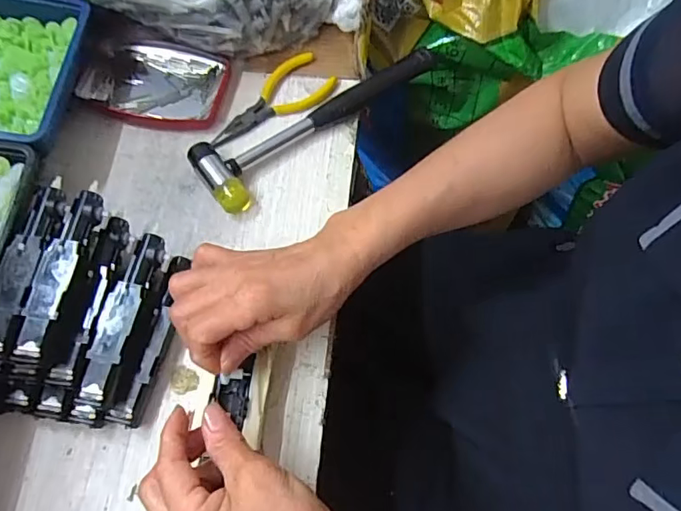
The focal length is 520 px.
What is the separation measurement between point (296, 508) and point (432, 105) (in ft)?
1.475

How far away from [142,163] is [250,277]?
0.655ft

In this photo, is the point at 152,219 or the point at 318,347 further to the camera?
the point at 152,219

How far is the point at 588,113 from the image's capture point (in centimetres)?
32.5

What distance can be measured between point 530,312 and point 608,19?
288 millimetres

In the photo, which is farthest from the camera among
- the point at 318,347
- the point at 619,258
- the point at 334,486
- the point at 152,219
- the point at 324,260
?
the point at 334,486

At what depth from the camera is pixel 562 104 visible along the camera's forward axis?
1.126ft

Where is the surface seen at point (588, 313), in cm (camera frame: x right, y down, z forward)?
(12.1, 2.8, 25.2)

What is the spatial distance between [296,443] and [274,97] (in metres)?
0.289

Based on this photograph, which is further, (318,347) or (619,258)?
(318,347)

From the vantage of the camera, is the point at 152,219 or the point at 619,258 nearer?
the point at 619,258

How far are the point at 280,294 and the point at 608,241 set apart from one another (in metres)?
0.172

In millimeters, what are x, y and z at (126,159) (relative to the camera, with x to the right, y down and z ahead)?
(-182, -82, 438)

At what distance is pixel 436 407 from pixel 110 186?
0.335 meters

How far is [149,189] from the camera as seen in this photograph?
0.424m

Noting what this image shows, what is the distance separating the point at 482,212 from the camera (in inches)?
14.27

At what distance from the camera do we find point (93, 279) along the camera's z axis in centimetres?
35.1

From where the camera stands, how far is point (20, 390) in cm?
34.1

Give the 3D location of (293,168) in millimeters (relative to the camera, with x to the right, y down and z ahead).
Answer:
(-39, -72, 431)

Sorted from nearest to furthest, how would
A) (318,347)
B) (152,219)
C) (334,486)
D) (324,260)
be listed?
1. (324,260)
2. (318,347)
3. (152,219)
4. (334,486)

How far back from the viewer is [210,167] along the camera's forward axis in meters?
0.406

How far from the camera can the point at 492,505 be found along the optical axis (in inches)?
13.59

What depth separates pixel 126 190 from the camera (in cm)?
42.4
